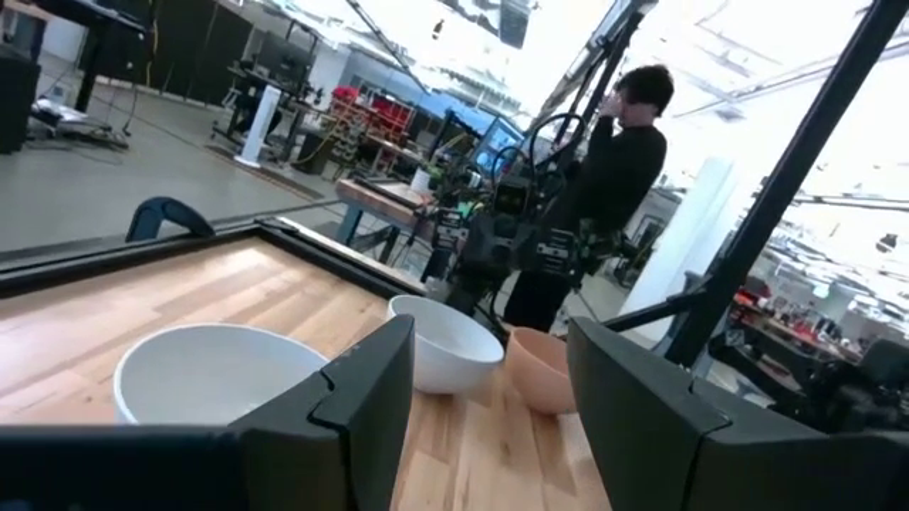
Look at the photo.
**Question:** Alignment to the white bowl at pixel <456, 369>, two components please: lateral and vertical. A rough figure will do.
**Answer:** Left by 0.01 metres, down by 0.22 metres.

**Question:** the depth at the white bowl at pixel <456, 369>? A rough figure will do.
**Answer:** 0.49 metres.

